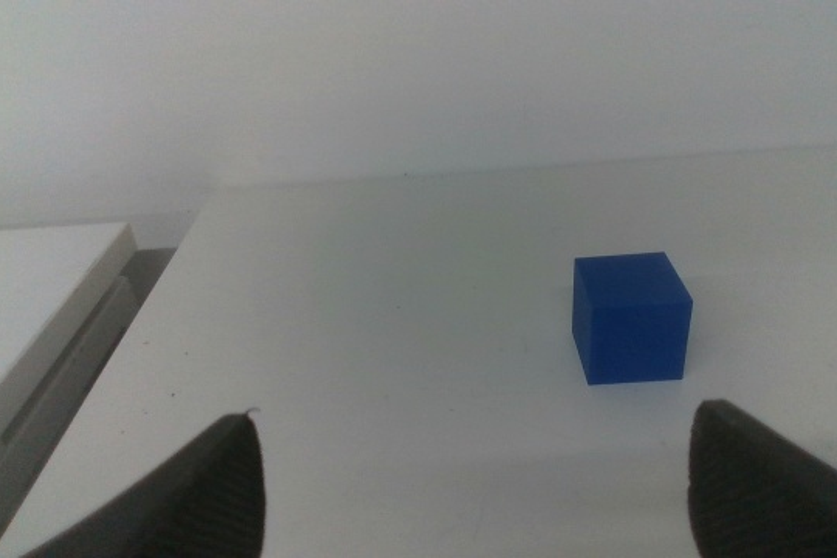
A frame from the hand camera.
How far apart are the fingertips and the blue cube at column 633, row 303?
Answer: Around 9.7 in to the blue cube at column 633, row 303.
